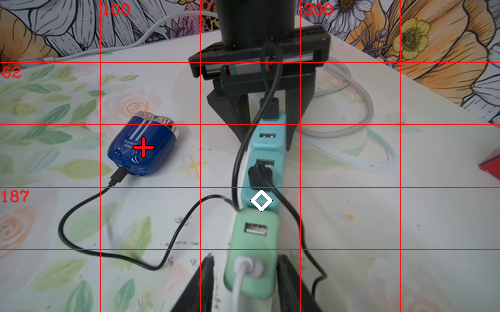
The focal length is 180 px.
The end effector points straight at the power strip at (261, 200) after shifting 0.9 centimetres to the right and 2.2 centimetres up.
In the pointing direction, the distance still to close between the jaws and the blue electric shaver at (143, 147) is 10.4 centimetres.
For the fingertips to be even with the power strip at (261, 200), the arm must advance 2.2 centimetres.
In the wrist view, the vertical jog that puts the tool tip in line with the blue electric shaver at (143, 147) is 2.2 centimetres up.
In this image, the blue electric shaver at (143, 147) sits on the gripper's left.
